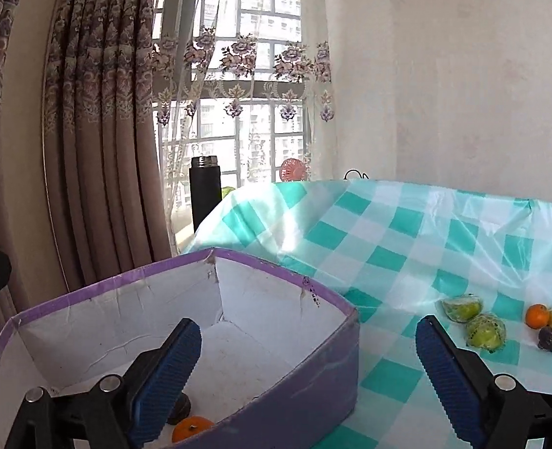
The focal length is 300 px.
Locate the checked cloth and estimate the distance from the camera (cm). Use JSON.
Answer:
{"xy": [405, 230], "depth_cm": 52.3}

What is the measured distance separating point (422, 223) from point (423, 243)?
4.3cm

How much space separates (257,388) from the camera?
29.5cm

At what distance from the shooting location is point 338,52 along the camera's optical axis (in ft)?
3.579

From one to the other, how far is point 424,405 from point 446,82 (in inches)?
42.80

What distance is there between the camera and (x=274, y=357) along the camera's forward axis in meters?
0.343

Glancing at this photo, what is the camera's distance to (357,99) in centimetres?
105.4

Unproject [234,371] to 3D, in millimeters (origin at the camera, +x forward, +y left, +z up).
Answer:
(324, 53, -172)

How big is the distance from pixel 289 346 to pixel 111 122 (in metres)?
0.748

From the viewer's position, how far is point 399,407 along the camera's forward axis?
243 mm

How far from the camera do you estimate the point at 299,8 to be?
44.80 inches

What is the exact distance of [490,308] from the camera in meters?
0.368

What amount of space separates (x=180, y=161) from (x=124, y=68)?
0.423 metres

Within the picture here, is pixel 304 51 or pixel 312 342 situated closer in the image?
pixel 312 342

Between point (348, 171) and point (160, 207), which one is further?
point (348, 171)

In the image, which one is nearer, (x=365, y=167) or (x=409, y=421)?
(x=409, y=421)

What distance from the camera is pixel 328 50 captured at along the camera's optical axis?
1106 millimetres

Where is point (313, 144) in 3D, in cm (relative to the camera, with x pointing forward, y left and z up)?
(134.0, -16.6, 37.0)
